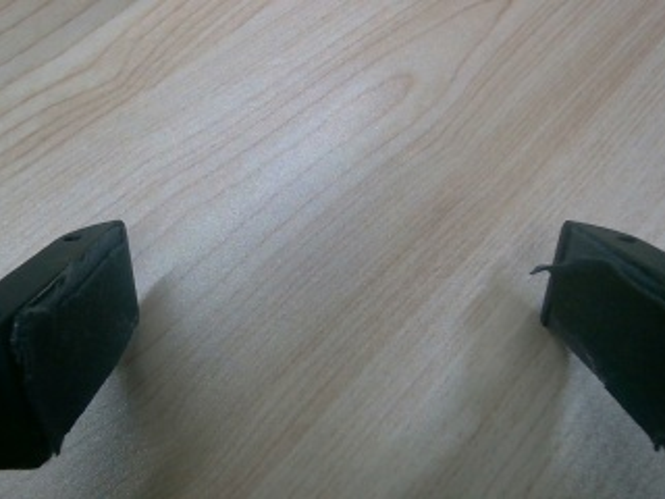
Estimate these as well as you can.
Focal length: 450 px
What's the 3D distance the spot at pixel (9, 190) to the spot at pixel (264, 206)? A rough figure will do. 64 millimetres
Distance, the spot at pixel (52, 82) to the spot at pixel (140, 202)? A rough figure will do. 48 millimetres
i need the depth for the spot at pixel (140, 202)
A rough figure will do. 107 millimetres
Has the spot at pixel (52, 82) got more than 69 millimetres of space between it and the camera? yes
I'm checking: the spot at pixel (9, 190) further than 300 millimetres from the camera? no
How far does the spot at pixel (348, 481) lie from the point of view of this shot? A rough figure will do. 87 millimetres
